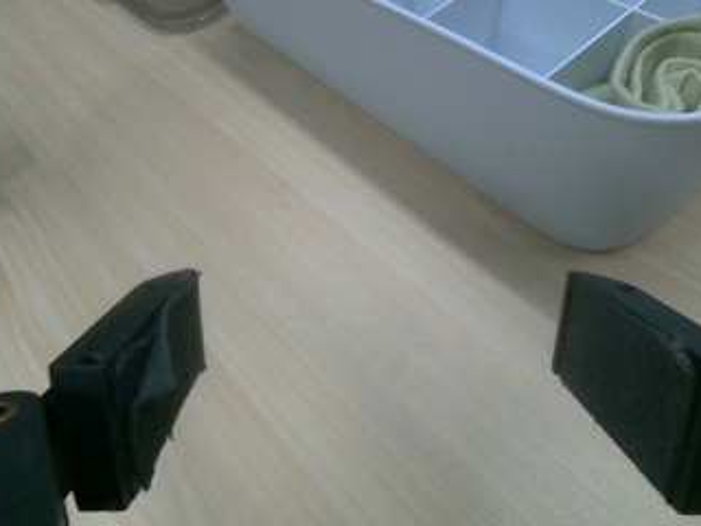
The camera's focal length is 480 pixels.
Which sits in front relative to the camera, the spot at (498, 492) or the spot at (58, 64)?
Answer:
the spot at (498, 492)
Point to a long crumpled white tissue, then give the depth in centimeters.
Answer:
The camera can't see the long crumpled white tissue from here.
Any cloth in view?
Answer:
yes
How far would I have to move to get from the spot at (292, 402) to the spot at (121, 117) in a straight line?
Answer:
21.3 cm
